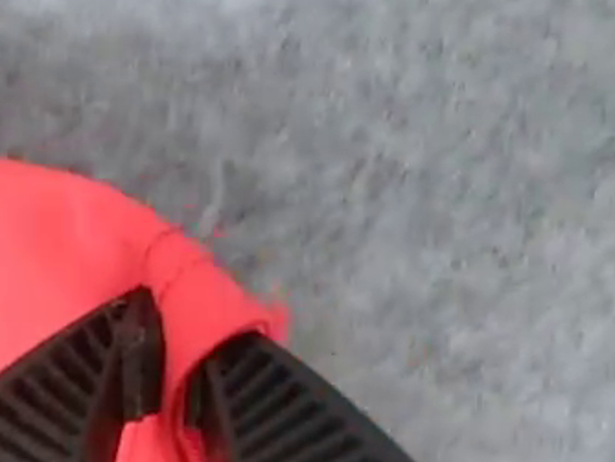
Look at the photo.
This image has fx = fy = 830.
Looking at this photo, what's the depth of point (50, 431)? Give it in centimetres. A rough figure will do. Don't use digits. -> Ten centimetres.
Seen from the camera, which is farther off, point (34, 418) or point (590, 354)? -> Point (590, 354).
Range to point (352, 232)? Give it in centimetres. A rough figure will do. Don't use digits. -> Twenty-one centimetres.
